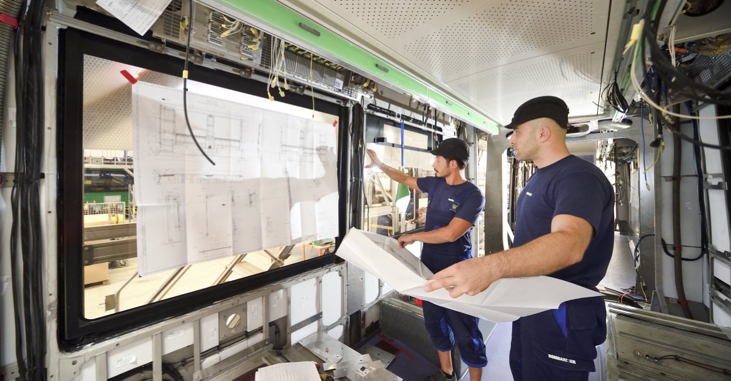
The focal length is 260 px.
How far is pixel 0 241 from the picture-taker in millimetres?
939

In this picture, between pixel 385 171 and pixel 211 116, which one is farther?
pixel 385 171

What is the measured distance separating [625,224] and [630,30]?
948 centimetres

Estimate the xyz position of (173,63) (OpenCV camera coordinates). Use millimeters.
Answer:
(-959, -635, 1303)

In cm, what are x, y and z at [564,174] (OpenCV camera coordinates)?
(89, -7, 117)

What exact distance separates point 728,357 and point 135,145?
3.26 meters

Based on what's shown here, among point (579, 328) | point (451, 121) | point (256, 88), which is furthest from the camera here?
point (451, 121)

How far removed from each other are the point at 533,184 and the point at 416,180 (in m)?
1.11

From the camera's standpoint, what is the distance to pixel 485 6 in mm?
1062

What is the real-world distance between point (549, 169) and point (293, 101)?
1.56 metres

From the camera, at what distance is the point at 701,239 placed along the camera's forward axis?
218 cm

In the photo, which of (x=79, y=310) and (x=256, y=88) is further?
(x=256, y=88)

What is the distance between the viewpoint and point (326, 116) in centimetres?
204

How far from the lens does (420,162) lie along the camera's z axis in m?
3.08

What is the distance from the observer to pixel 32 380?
3.16 ft

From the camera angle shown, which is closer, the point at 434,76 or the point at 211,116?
the point at 211,116

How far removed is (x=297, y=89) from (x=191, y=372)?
68.8 inches

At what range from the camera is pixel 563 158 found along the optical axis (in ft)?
4.14

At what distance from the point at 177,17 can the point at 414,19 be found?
3.53 ft

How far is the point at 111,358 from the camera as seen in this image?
3.77 ft

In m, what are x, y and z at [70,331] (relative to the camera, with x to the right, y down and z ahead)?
(-1.22, 0.58, 1.07)

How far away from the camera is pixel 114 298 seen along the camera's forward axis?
1239mm

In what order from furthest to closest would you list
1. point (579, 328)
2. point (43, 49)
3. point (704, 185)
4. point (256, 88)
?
point (704, 185), point (256, 88), point (579, 328), point (43, 49)
